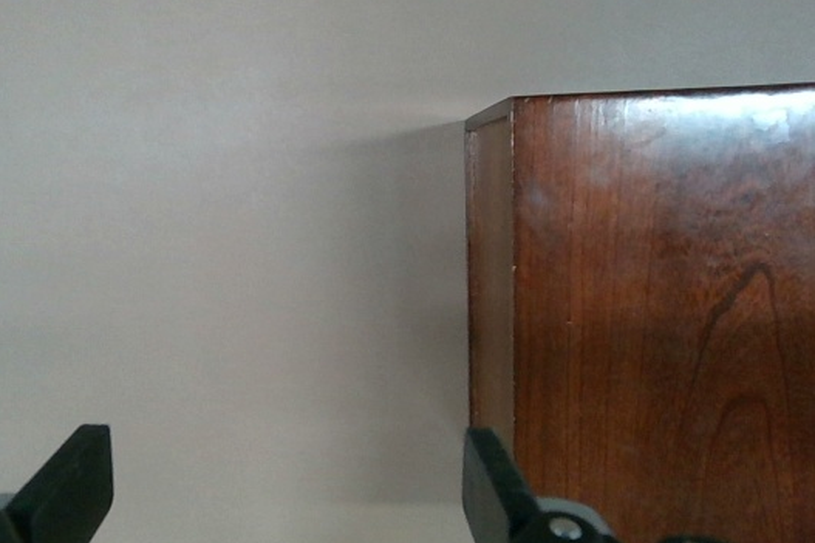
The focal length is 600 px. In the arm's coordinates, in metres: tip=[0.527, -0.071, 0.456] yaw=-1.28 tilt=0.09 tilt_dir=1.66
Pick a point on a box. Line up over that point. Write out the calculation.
Box: at (661, 319)
Spot straight below the gripper: (356, 261)
Offset right in the image ~ 0.211 m
Offset up in the image ~ -0.015 m
Image right, in the arm's axes = (cos(yaw), sin(yaw)) = (cos(-1.28), sin(-1.28)) = (0.287, -0.958)
Image up, in the arm's axes = (-sin(yaw), cos(yaw)) = (0.958, 0.287)
Move = offset right * image right + offset up * image up = 0.211 * (0.287, -0.958) + (-0.015) * (0.958, 0.287) = (0.046, -0.206) m
Goal = tip + move = (0.527, -0.071) + (0.046, -0.206) = (0.573, -0.277) m
Length of the move = sqrt(0.046**2 + (-0.206)**2) = 0.211 m
Already lined up (within 0.02 m)? 0.211 >= 0.02, so no
